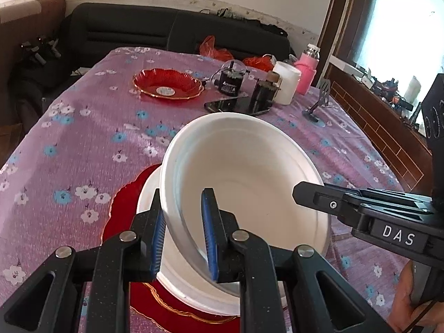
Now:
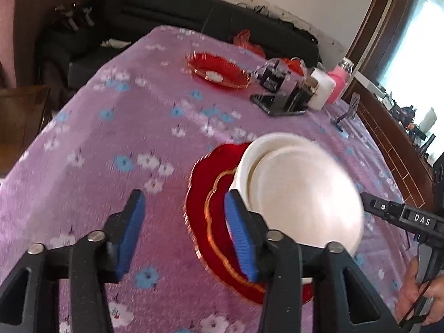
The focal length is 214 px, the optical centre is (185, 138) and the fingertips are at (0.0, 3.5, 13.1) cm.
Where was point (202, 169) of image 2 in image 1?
[124, 196]
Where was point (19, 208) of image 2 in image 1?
out of view
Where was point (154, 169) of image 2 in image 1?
[91, 199]
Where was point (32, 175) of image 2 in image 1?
out of view
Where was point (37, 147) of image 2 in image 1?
out of view
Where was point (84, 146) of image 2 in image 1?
[28, 185]
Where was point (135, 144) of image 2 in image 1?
[75, 177]
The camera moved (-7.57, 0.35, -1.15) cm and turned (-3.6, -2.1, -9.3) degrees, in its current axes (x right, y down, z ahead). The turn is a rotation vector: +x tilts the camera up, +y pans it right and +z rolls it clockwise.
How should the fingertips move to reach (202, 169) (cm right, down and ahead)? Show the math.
Same point in image 1: (124, 196)
Lens distortion: small
Without the rotation = (124, 196) rotated by (3.6, 2.1, 9.3) degrees = (126, 172)
Disparity in x = 126 − 202 = -76 px
Pixels from centre = 126 − 185 = -59 px
Depth = (focal length × move right − pixels from centre × move ahead) / disparity = (214 × (-7.57) − (-59) × (-1.15)) / (-76) = (-1619.98 − 67.85) / (-76) = -1687.83 / (-76) = 22.2 cm
Right of the camera = (x − centre x) × depth / focal length = (202 − 185) × 22.2 / 214 = 1.8 cm
Down from the camera = (y − centre y) × depth / focal length = (169 − 138) × 22.2 / 214 = 3.2 cm
Offset = (right, down, depth) − fingertips = (1.8, 3.2, 22.2) − (0.0, 3.5, 13.1) = (1.8, -0.3, 9.1) cm
If I closed now, would that point be between the fingertips? no
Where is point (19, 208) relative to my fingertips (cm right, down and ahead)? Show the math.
Same point in image 1: out of view, so can't triangulate
Depth by eye ≈ 15.4 cm
Right of the camera ≈ -16.3 cm
Down from the camera ≈ 6.9 cm
Offset = (right, down, depth) − fingertips = (-16.3, 6.9, 15.4) − (0.0, 3.5, 13.1) = (-16.3, 3.4, 2.3) cm
If I closed now, would that point be between the fingertips? no
